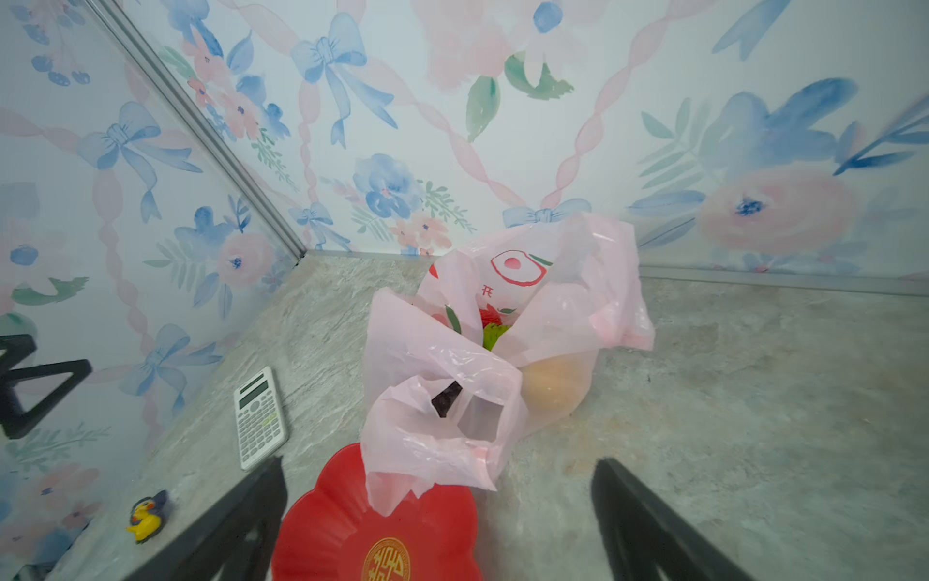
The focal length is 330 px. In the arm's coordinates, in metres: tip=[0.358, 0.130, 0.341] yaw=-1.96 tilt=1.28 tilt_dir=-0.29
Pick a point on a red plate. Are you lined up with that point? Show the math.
Red plate: pixel (337, 541)
Where the gripper would land, going straight down: below the image
Error right in the image ≈ -0.237 m
Error up in the image ≈ 0.054 m
Image right, in the arm's axes = (cos(yaw), sin(yaw)) = (cos(-1.96), sin(-1.96)) = (-0.379, -0.925)
Image up, in the arm's axes = (-sin(yaw), cos(yaw)) = (0.925, -0.379)
Move = error right × image right + error up × image up = -0.237 × (-0.379, -0.925) + 0.054 × (0.925, -0.379) = (0.140, 0.199) m
New position = tip + move = (0.358, 0.130) + (0.140, 0.199) = (0.498, 0.329) m
Distance to move = √(0.140² + 0.199²) = 0.243 m
Lined up (within 0.02 m)? 0.243 ≥ 0.02, so no
